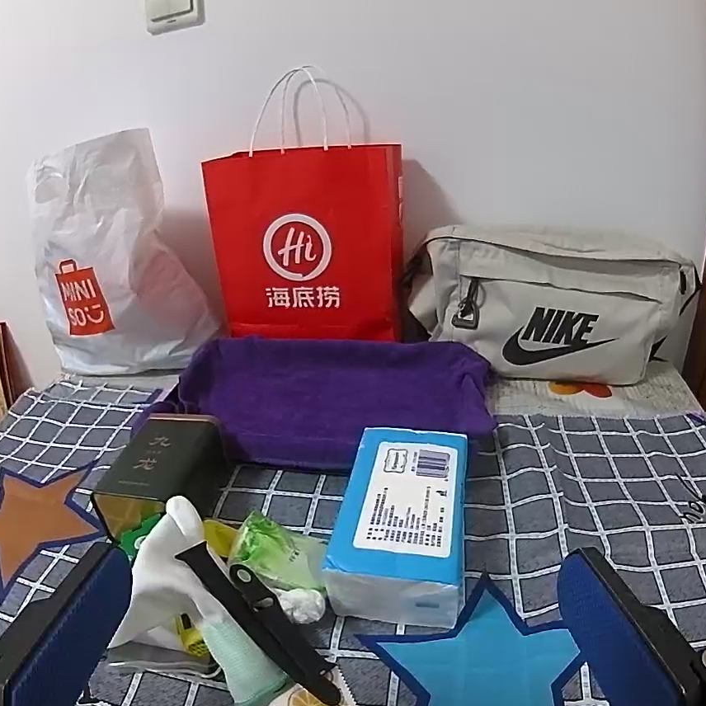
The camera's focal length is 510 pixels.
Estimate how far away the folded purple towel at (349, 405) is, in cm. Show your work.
True size: about 35.6 cm
Edges: (162, 400), (488, 410)
Size in the image = sqrt((488 - 162)^2 + (410 - 400)^2) = 326 px
Distance = focal length * true size / size in the image = 510 * 35.6 / 326 = 55.7 cm
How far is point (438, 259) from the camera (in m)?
0.59
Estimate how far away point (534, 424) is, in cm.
51.9
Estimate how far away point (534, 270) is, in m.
0.56
